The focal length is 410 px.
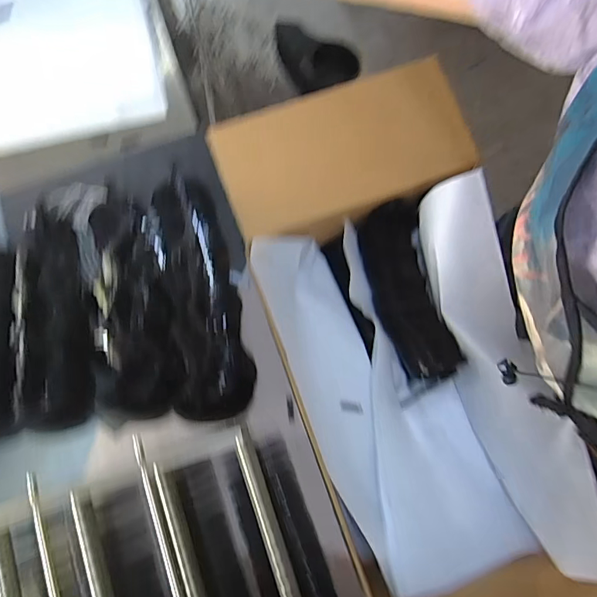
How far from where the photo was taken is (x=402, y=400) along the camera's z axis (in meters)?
0.502

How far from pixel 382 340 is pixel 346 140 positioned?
246 mm

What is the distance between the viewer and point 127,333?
1.290ft

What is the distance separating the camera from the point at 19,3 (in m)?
0.518

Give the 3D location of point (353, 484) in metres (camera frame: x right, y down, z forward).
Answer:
(0.062, 0.207, 0.457)

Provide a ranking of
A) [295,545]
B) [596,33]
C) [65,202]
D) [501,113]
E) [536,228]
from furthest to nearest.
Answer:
1. [501,113]
2. [65,202]
3. [295,545]
4. [536,228]
5. [596,33]

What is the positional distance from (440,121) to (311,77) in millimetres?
256

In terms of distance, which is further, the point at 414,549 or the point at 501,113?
the point at 501,113

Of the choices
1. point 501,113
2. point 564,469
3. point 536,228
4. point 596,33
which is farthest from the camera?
point 501,113

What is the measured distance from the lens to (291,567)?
1.143 feet

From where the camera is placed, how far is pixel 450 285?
45.5 cm

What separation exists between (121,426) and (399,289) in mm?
345

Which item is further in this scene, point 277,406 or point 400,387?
point 400,387

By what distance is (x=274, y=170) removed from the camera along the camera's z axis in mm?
467

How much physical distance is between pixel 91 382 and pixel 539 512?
47.5cm

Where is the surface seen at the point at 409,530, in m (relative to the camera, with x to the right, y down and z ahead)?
(0.121, 0.253, 0.448)

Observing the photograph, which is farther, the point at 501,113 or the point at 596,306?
the point at 501,113

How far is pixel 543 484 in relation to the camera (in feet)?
1.346

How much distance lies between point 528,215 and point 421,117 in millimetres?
261

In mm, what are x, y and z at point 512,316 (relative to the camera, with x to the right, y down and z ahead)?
(234, 19, 448)

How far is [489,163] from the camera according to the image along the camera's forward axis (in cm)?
151.5

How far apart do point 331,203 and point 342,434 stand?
0.269 meters

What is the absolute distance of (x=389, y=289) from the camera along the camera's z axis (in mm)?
497
